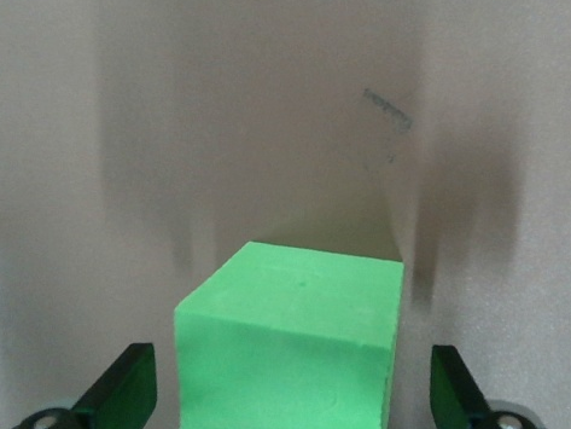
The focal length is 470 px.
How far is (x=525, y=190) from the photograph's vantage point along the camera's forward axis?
0.151 metres

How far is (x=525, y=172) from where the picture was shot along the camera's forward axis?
0.150 meters

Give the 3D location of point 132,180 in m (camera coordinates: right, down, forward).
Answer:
(-0.062, -0.014, 0.195)

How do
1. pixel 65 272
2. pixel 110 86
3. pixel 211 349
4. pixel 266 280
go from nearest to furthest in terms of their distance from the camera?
pixel 211 349
pixel 266 280
pixel 110 86
pixel 65 272

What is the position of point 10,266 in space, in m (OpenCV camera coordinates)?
(-0.127, 0.024, 0.226)

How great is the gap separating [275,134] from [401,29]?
0.187 feet

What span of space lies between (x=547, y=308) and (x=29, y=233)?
0.216 meters

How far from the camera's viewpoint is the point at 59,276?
219 millimetres

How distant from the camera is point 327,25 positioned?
0.157 m

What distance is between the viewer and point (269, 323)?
5.03 inches

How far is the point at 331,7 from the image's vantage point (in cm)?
15.5

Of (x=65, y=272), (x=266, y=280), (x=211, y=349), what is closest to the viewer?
(x=211, y=349)

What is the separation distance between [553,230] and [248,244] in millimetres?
110

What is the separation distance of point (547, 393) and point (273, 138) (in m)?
0.139

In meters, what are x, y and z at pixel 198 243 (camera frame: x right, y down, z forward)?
(-0.035, 0.012, 0.194)

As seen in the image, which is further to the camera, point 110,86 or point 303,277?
point 110,86

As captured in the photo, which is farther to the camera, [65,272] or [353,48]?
[65,272]

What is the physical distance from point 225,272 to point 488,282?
0.093 meters

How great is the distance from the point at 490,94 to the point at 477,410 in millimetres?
96

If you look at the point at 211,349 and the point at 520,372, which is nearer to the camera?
the point at 211,349

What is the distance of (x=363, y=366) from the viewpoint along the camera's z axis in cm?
12.0

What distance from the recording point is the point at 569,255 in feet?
0.501

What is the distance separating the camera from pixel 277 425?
13.3 centimetres
